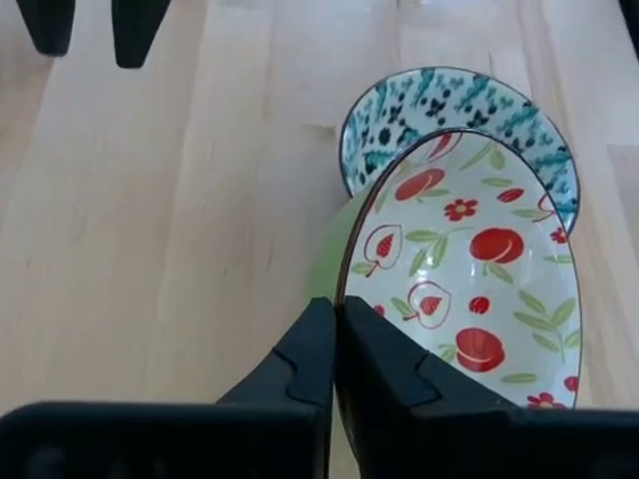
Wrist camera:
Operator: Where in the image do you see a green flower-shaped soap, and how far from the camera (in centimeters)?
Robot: Not in view
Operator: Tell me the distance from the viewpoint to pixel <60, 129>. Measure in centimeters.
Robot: 25.2
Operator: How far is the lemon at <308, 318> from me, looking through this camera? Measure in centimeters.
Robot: Lemon not found
